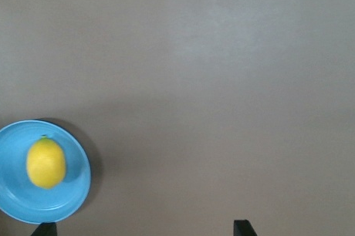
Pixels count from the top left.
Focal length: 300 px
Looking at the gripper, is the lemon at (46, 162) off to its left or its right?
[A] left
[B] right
A
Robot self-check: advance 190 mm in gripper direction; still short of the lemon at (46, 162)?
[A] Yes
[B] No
A
